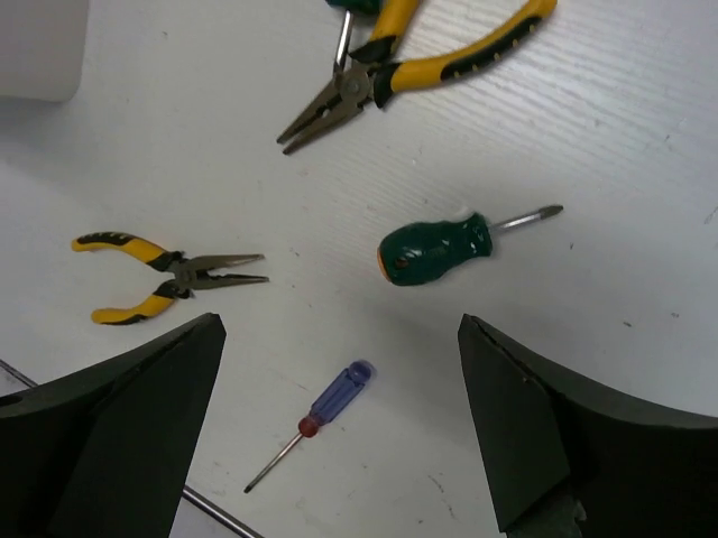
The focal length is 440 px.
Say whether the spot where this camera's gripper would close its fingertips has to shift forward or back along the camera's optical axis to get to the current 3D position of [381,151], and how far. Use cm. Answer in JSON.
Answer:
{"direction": "forward", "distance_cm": 10.3}

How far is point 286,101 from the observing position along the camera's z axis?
0.263 meters

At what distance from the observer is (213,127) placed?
0.930 feet

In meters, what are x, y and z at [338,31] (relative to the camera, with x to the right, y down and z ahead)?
(-0.012, -0.136, 0.243)

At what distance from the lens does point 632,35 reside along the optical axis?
200mm

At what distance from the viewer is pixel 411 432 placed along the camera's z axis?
29.4cm

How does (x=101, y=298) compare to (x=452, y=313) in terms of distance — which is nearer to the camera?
(x=452, y=313)

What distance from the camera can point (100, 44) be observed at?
296 mm

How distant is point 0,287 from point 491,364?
0.461 meters

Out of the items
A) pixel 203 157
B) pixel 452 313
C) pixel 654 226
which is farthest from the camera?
pixel 203 157

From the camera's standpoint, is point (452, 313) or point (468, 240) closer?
point (468, 240)

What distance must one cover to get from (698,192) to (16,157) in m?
0.463

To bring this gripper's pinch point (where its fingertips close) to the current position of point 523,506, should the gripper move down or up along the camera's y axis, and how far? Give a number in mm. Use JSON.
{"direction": "down", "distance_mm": 33}

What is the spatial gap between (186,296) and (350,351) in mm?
130

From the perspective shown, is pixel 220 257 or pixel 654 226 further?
pixel 220 257

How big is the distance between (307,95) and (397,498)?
277 mm

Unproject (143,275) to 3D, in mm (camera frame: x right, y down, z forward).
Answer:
(-167, 0, 337)

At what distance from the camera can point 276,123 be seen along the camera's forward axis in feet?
0.882

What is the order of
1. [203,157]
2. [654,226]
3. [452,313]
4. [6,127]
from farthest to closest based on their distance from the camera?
1. [6,127]
2. [203,157]
3. [452,313]
4. [654,226]

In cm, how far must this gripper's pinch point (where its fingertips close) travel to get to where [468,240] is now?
10.3

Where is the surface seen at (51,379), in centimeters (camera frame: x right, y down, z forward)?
(-29.0, 9.8, 40.9)

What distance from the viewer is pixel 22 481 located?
0.062 meters

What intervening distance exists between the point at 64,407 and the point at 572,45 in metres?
0.243

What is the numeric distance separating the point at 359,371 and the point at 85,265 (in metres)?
0.244

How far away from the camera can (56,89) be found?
0.297m

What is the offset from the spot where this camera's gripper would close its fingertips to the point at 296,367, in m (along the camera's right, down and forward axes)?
(-0.038, 0.048, 0.162)

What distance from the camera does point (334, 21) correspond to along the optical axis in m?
0.242
